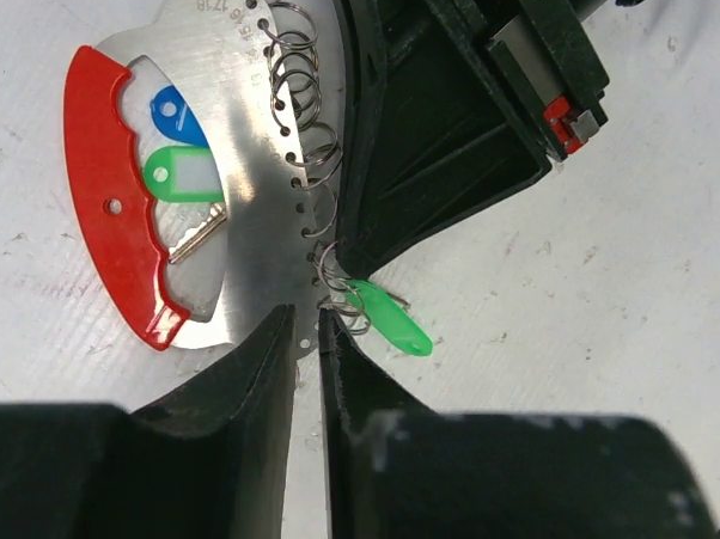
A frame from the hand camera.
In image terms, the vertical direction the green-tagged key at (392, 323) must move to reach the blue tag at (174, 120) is up.
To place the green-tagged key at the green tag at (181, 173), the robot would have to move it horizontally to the left in the image.
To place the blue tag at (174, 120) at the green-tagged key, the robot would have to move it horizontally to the right in the image.
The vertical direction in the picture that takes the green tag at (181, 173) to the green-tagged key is down.
